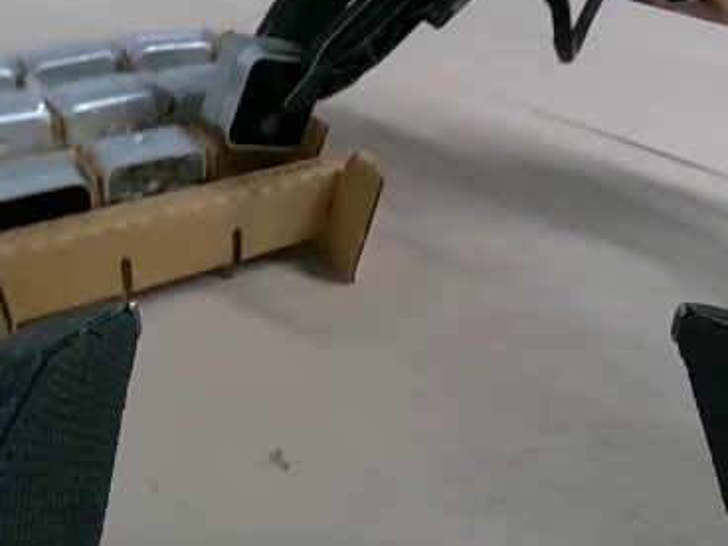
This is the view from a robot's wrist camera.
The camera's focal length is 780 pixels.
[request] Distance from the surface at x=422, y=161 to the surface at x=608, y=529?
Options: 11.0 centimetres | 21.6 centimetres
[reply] 21.6 centimetres
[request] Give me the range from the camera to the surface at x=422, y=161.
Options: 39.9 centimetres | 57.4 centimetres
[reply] 39.9 centimetres
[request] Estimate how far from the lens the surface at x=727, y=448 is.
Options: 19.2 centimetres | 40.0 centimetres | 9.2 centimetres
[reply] 9.2 centimetres
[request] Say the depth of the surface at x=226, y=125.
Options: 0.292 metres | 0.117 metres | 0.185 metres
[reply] 0.292 metres
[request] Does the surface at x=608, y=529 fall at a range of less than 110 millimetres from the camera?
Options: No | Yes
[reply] No
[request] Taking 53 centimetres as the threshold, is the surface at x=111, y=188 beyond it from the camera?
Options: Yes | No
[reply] No
